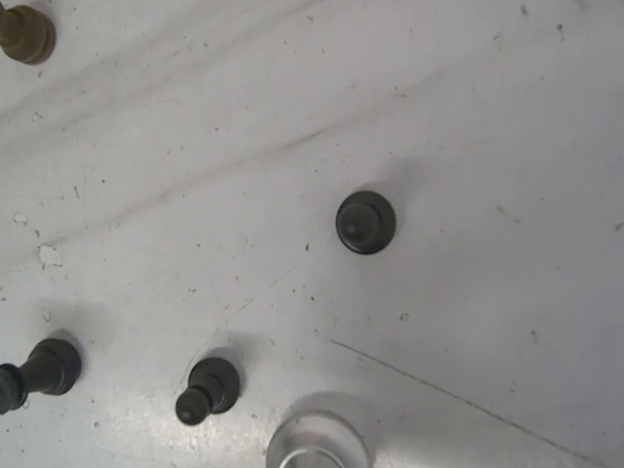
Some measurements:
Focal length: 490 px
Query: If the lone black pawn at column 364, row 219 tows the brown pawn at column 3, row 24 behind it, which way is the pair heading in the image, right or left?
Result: right
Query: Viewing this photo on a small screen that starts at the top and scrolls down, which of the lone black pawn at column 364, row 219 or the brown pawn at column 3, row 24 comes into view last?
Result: the lone black pawn
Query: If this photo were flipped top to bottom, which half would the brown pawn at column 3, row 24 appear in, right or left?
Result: left
